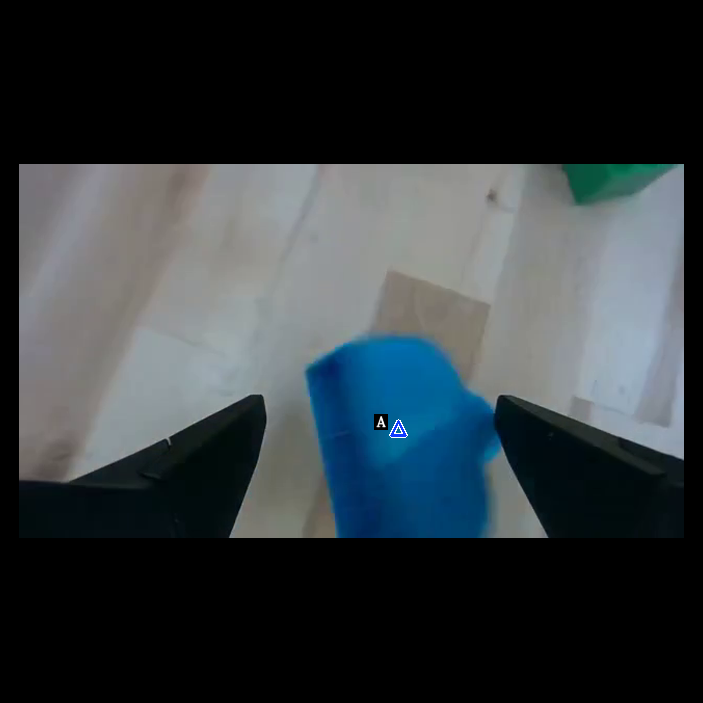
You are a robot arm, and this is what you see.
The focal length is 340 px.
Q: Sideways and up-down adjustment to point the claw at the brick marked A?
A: You'd go 4 millimetres to the right and 2 millimetres down.
